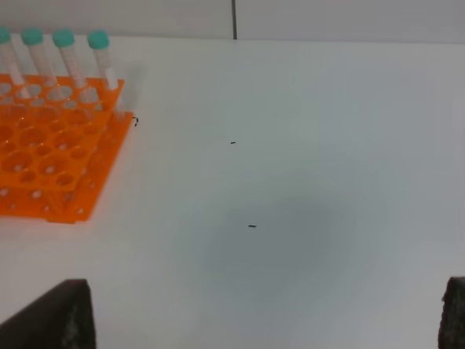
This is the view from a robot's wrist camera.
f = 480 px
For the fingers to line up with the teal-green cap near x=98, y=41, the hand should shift 144 millimeters left.
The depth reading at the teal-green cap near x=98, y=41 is 480 millimeters.
